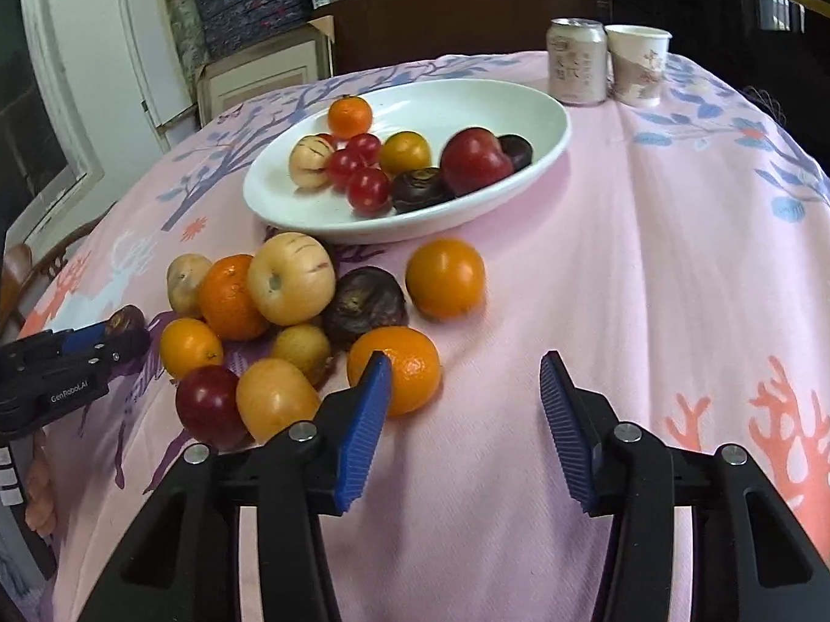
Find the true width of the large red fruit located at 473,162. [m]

Close to 0.035 m.

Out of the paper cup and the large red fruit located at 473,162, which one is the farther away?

The paper cup is further away.

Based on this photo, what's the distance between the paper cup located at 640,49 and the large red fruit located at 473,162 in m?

Around 0.261 m, point to point.

